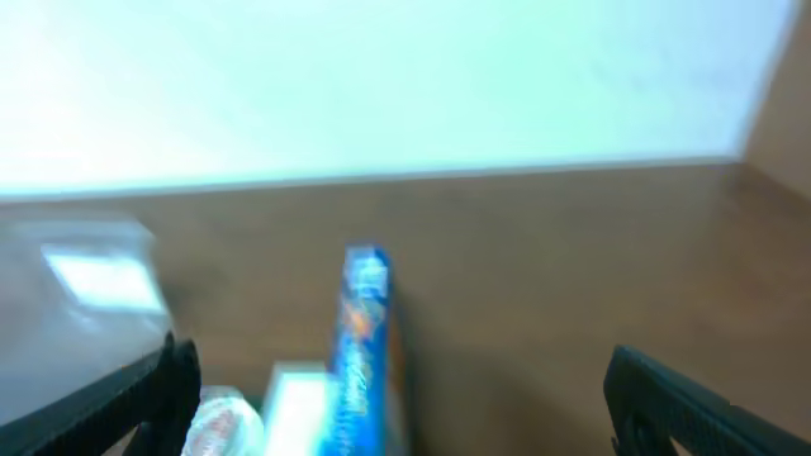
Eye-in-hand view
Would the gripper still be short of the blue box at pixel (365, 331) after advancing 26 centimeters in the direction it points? no
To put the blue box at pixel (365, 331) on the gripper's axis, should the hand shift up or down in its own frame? Go down.
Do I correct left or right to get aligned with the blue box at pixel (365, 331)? Confirmed: left.
